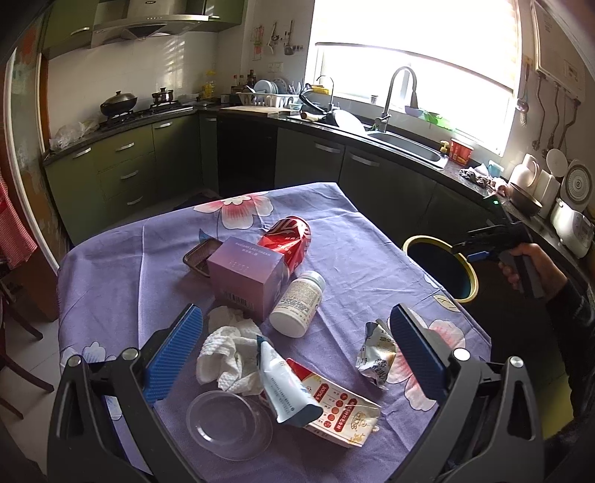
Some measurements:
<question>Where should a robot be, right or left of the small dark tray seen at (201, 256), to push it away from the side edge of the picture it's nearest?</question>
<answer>left</answer>
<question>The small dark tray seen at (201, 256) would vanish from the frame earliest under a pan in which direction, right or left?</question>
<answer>right</answer>
